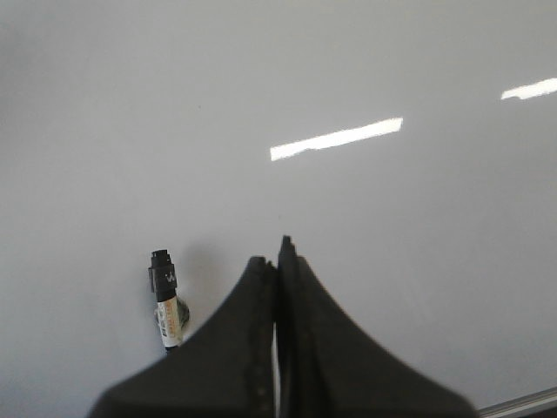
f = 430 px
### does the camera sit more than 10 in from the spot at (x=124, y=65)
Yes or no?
yes

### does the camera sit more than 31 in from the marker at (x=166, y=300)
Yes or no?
no

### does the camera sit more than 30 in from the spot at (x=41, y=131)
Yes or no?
no

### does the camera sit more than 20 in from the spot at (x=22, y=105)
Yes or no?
no

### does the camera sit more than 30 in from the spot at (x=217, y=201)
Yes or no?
no

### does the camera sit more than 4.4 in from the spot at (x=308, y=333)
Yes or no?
no

